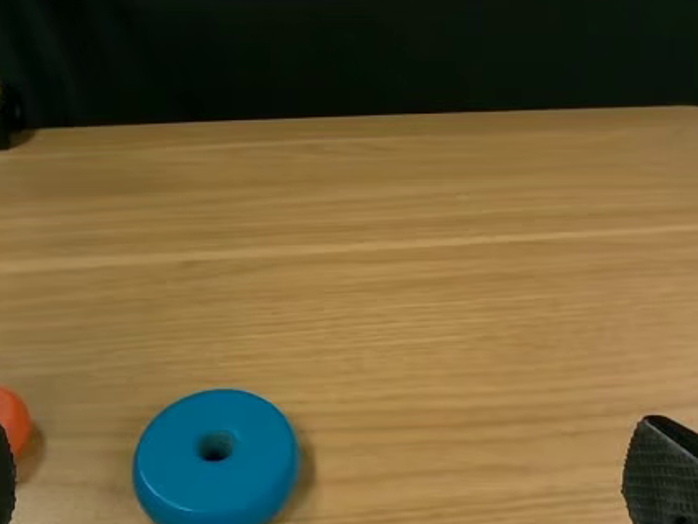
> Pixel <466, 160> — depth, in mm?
540 millimeters
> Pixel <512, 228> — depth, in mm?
450 millimeters
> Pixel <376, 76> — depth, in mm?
710 millimeters
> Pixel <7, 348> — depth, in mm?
334 millimeters
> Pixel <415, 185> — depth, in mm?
500 millimeters
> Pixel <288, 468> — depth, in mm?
258 millimeters
